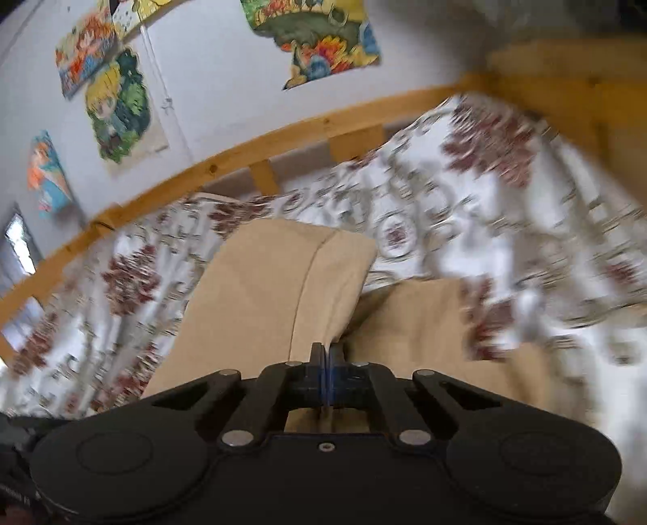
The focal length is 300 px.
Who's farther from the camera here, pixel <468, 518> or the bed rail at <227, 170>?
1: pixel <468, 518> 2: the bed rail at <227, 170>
2
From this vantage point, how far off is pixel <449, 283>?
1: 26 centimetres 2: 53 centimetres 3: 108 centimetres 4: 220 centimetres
1
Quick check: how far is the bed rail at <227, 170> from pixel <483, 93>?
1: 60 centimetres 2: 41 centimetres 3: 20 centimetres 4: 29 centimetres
1
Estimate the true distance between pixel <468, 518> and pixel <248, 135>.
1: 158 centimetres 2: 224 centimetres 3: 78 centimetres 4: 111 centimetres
3
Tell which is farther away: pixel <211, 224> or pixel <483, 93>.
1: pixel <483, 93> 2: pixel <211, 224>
2
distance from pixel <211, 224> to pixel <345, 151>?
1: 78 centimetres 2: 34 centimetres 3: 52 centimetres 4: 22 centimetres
2
